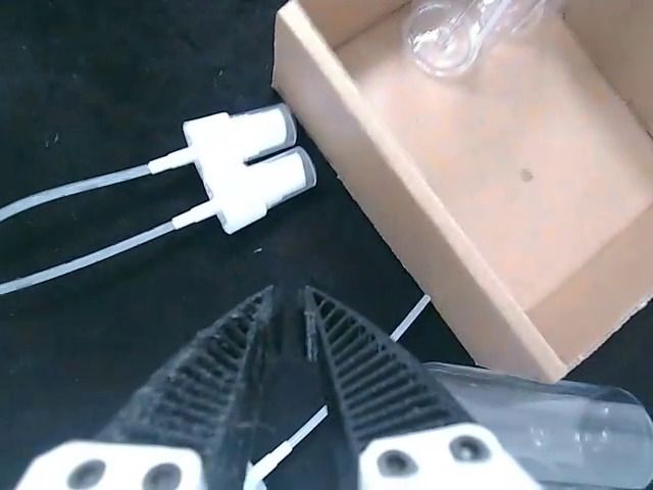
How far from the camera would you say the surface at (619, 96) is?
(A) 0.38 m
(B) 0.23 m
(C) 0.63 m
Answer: B
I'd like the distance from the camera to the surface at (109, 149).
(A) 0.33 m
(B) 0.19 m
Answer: B
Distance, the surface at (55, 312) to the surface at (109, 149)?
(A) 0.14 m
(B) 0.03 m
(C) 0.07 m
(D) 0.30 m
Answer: C
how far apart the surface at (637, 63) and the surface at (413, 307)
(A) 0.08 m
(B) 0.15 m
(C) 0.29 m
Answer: B
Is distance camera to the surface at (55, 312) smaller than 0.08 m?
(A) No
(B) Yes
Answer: A
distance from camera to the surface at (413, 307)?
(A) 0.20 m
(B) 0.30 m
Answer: A
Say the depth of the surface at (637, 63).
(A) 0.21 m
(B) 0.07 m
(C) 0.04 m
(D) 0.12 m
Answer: A
